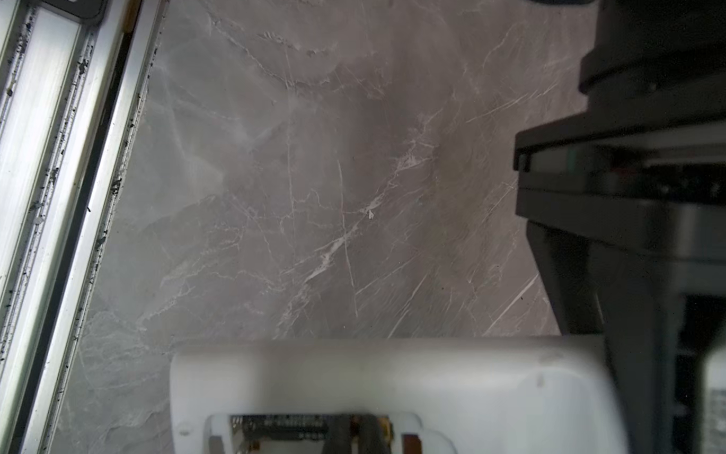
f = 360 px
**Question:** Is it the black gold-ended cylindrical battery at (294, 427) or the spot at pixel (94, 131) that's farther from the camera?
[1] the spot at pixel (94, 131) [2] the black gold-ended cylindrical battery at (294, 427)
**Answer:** [1]

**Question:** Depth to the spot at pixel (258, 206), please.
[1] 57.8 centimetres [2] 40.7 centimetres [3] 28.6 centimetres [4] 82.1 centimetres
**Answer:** [3]

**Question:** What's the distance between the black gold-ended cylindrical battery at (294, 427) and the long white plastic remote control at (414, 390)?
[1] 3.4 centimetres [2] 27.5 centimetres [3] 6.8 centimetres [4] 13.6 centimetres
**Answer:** [1]

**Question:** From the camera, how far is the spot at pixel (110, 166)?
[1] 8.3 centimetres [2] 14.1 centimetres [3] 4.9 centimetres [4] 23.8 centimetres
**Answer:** [4]

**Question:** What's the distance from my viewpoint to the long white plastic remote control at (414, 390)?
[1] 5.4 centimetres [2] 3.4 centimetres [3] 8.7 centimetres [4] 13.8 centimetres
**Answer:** [3]

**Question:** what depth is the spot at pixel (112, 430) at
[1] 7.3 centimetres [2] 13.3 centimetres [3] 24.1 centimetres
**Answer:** [3]

